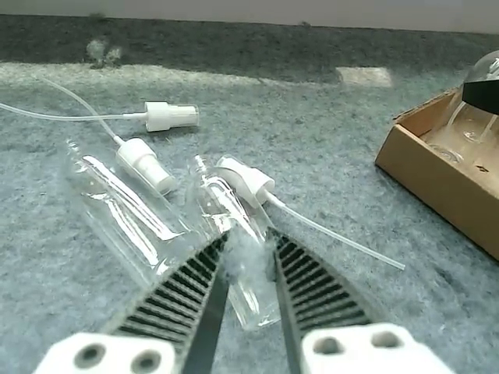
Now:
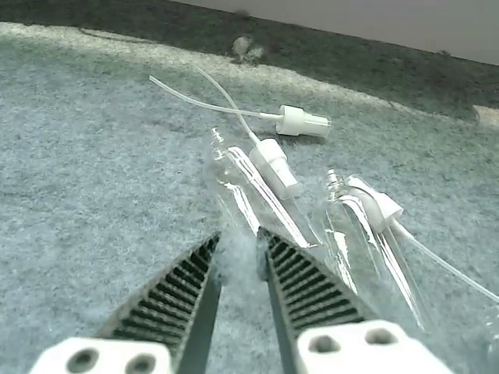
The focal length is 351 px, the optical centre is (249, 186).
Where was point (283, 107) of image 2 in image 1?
[146, 104]
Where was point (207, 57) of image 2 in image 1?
[63, 67]
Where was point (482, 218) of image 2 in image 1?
[352, 169]
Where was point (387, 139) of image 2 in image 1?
[259, 114]
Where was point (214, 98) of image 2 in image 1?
[76, 109]
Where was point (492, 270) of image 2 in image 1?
[365, 214]
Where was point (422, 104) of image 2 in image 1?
[290, 75]
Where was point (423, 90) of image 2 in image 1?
[289, 62]
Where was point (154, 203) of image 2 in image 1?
[17, 234]
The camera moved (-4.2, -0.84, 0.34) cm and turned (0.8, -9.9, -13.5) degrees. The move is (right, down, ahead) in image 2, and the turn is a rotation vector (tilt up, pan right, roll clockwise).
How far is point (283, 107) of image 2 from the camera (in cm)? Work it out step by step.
Same point in image 1: (146, 104)
Lens distortion: small
Corrected for the turn = (146, 104) rotated by (-0.8, 9.9, 13.5) degrees = (229, 97)
Shift in x = 229 - 283 = -54 px
Pixels from centre = 229 - 249 = -20 px
Depth = (focal length × move right - pixels from centre × move ahead) / shift = (351 × (-4.2) - (-20) × 0.34) / (-54) = (-1474.2 - (-6.8)) / (-54) = -1467.4 / (-54) = 27.2 cm
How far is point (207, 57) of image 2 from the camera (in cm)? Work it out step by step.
Same point in image 1: (63, 67)
Lens distortion: small
Corrected for the turn = (63, 67) rotated by (-0.8, 9.9, 13.5) degrees = (164, 49)
Shift in x = 164 - 207 = -43 px
Pixels from centre = 164 - 249 = -85 px
Depth = (focal length × move right - pixels from centre × move ahead) / shift = (351 × (-4.2) - (-85) × 0.34) / (-43) = (-1474.2 - (-28.9)) / (-43) = -1445.3 / (-43) = 33.6 cm
